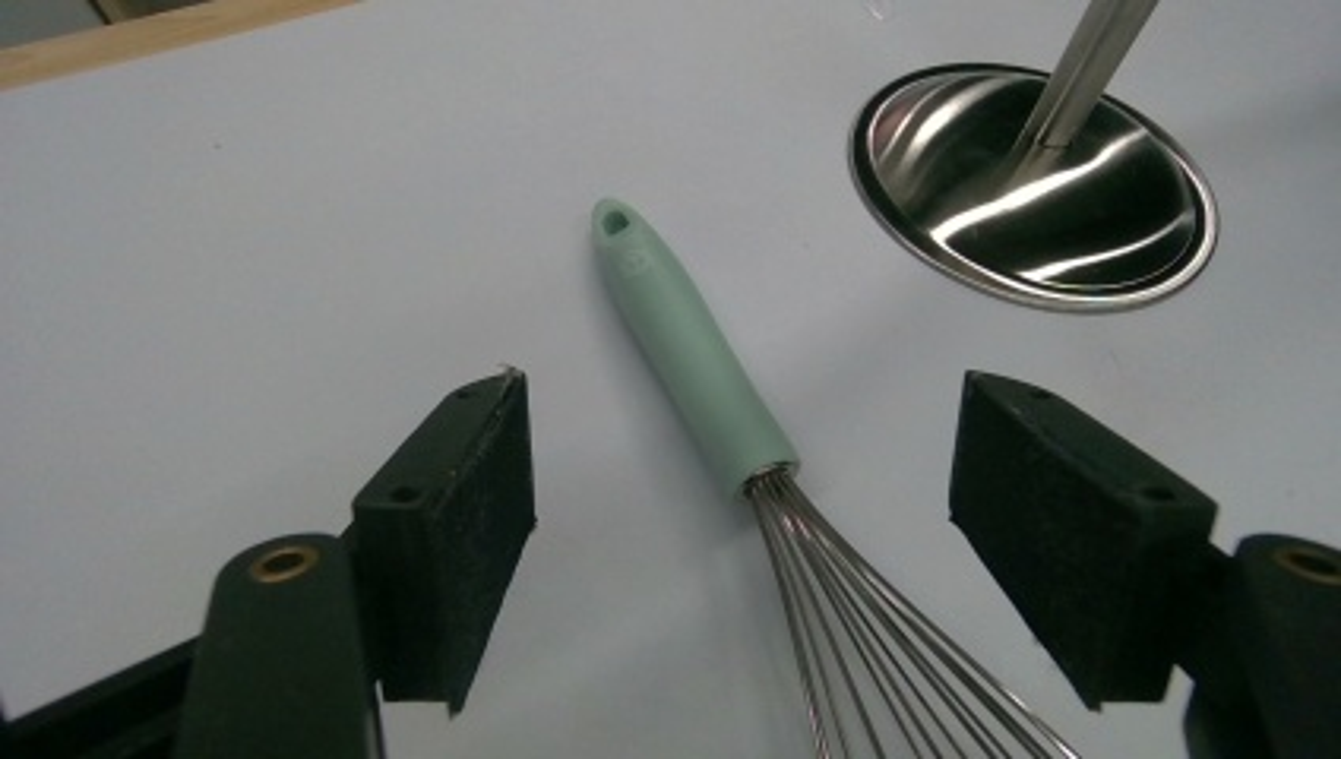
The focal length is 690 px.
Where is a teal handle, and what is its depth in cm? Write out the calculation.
Pixel: (668, 317)
Edge pixels: (651, 362), (716, 323)
Size in pixels = √((716 − 651)² + (362 − 323)²) = 76 px
Real size ≈ 2.3 cm
Distance = focal length × real size ÷ size in pixels = 690 × 2.3 ÷ 76 = 20.9 cm
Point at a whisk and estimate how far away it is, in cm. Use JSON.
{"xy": [906, 700], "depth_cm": 17.0}
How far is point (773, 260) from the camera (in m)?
0.252
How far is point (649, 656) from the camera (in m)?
0.176
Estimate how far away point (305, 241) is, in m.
0.249
